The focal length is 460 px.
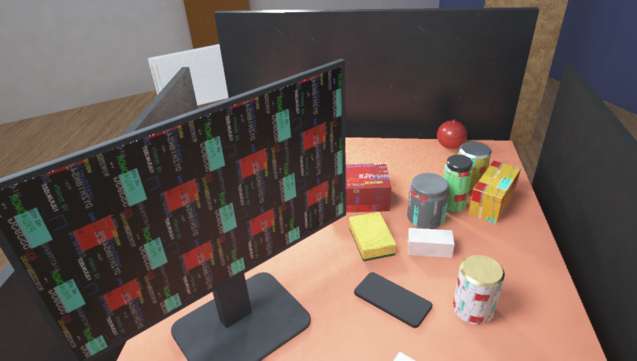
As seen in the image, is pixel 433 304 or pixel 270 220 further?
pixel 433 304

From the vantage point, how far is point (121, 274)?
635 mm

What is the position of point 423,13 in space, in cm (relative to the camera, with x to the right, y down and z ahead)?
(27.4, -43.8, 121.5)

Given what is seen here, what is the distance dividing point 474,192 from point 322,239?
1.175 feet

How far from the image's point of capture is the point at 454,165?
102.6 centimetres

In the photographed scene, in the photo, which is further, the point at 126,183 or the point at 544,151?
the point at 544,151

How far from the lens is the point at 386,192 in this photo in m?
1.073

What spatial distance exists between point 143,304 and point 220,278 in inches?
4.96

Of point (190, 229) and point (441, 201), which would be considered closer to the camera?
point (190, 229)

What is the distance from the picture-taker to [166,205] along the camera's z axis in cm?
63.2

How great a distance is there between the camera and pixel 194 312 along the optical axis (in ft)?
2.876

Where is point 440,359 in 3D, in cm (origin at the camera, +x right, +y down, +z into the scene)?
(20.7, 30.3, 78.7)

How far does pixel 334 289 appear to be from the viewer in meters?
0.919

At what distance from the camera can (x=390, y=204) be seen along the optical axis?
3.592ft

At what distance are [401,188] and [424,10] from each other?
472mm

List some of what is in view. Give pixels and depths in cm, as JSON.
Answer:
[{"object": "jar", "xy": [458, 181], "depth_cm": 103.6}, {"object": "sponge", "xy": [372, 236], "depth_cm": 99.1}, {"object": "monitor", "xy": [183, 222], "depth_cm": 66.3}, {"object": "box", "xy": [367, 188], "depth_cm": 106.7}]

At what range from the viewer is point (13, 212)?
0.509 metres

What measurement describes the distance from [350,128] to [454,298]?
71.0cm
